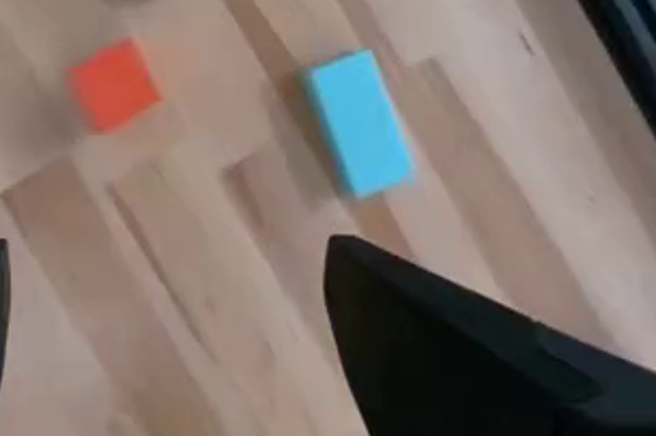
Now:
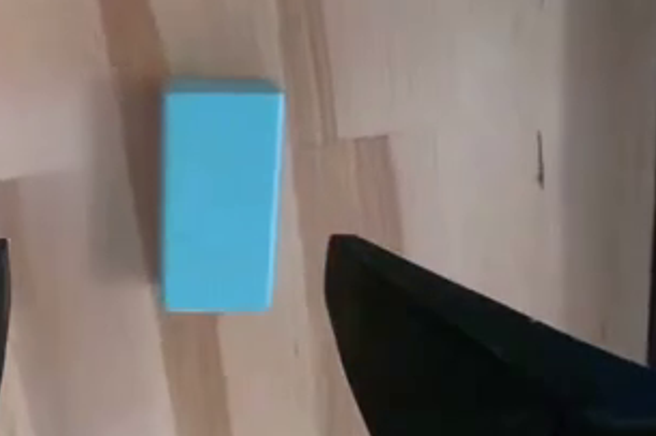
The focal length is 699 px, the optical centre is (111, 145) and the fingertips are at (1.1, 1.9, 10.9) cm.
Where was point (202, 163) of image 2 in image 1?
[342, 101]
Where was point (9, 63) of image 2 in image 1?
[215, 96]
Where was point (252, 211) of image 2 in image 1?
[380, 116]
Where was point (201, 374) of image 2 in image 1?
[387, 233]
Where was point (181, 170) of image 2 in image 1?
[333, 109]
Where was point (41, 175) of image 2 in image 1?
[253, 152]
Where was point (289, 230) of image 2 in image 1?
[403, 126]
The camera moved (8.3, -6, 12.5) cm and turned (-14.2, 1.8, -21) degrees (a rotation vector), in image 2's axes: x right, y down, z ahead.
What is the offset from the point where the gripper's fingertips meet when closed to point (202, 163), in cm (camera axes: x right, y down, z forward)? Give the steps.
Match in image 1: (342, 101)
Lens distortion: small
Corrected for the turn = (342, 101) rotated by (14.2, -1.8, 21) degrees = (357, 12)
Shift in x = 357 − 202 = 155 px
Pixels from centre = 357 − 111 = 246 px
Depth = (focal length × move right − pixels from centre × move ahead) / shift = (699 × 8.3 − 246 × 12.5) / 155 = (5801.7 − 3075) / 155 = 2726.7 / 155 = 17.6 cm
Right of the camera = (x − centre x) × depth / focal length = (202 − 111) × 17.6 / 699 = 2.3 cm
Down from the camera = (y − centre y) × depth / focal length = (163 − 145) × 17.6 / 699 = 0.5 cm
Offset = (right, down, depth) − fingertips = (2.3, 0.5, 17.6) − (1.1, 1.9, 10.9) = (1.2, -1.4, 6.7) cm
Between the fingers? no
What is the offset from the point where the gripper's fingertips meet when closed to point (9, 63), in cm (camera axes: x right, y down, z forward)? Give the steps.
Match in image 1: (215, 96)
Lens distortion: small
Corrected for the turn = (215, 96) rotated by (14.2, -1.8, 21) degrees = (240, -41)
Shift in x = 240 − 9 = 231 px
Pixels from centre = 240 − 111 = 129 px
Depth = (focal length × move right − pixels from centre × move ahead) / shift = (699 × 8.3 − 129 × 12.5) / 231 = (5801.7 − 1612.5) / 231 = 4189.2 / 231 = 18.1 cm
Right of the camera = (x − centre x) × depth / focal length = (9 − 111) × 18.1 / 699 = -2.6 cm
Down from the camera = (y − centre y) × depth / focal length = (63 − 145) × 18.1 / 699 = -2.1 cm
Offset = (right, down, depth) − fingertips = (-2.6, -2.1, 18.1) − (1.1, 1.9, 10.9) = (-3.7, -4.0, 7.2) cm
Between the fingers? no
